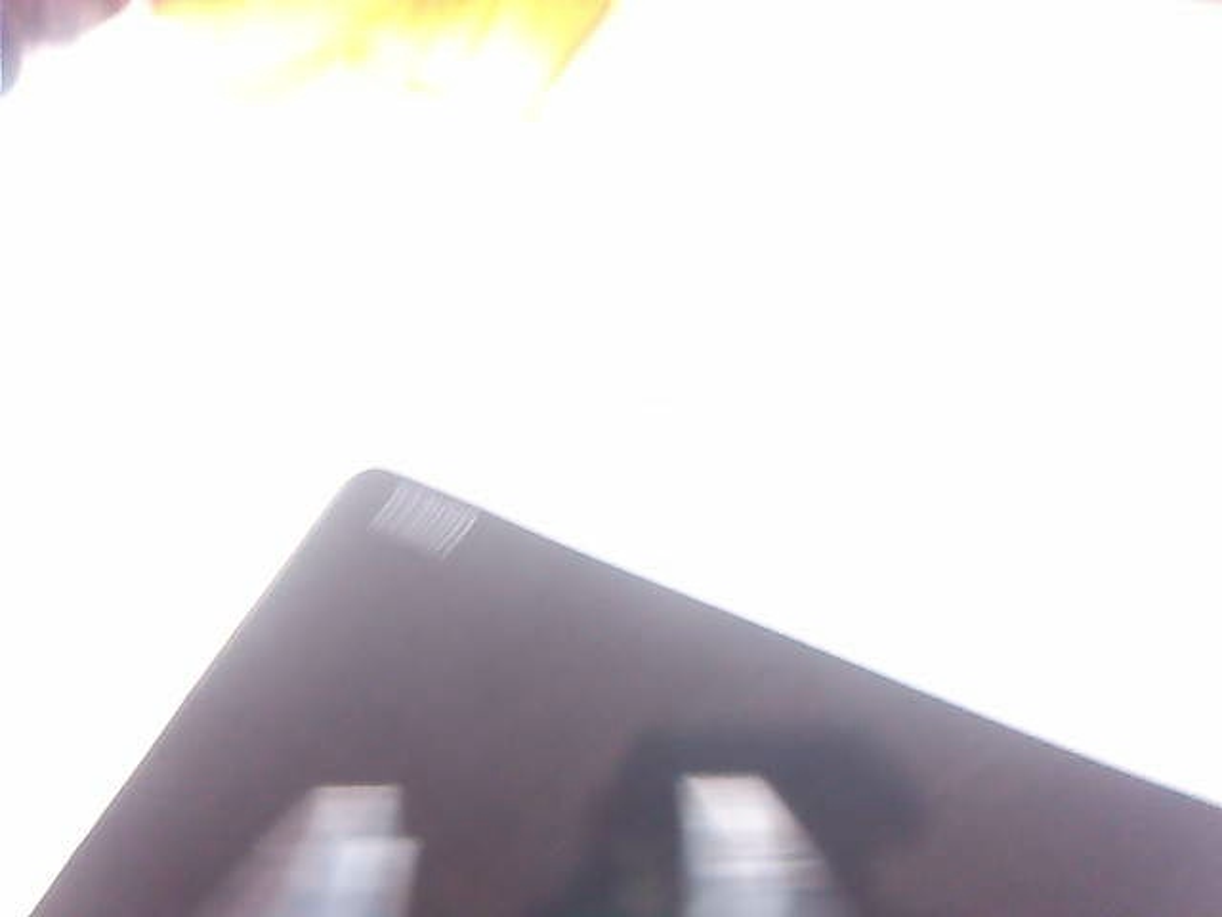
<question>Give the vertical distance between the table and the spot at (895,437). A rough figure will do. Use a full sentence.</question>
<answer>Measured up from the table, the spot at (895,437) is at 0 cm.</answer>
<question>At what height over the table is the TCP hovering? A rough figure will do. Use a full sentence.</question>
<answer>The tool tip's height over the table is 19 cm.</answer>
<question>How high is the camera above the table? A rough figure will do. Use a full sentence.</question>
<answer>The camera is 29 cm above the table.</answer>
